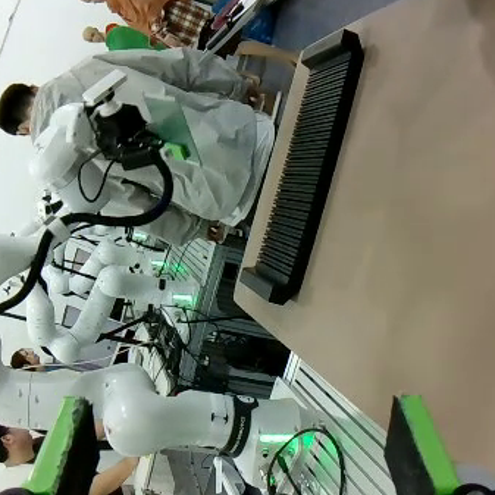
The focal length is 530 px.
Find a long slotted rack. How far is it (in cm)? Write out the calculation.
Position in the image: (303, 169)
Endpoints: (265, 299), (342, 31)
Span in the image = √((342 − 265)² + (299 − 31)²) = 279 px
True span ≈ 47.7 cm
Distance from the camera = focal length × true span ÷ span in the image = 530 × 47.7 ÷ 279 = 90.6 cm
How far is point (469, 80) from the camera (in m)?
0.559
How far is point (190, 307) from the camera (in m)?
2.129
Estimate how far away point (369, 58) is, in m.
0.822
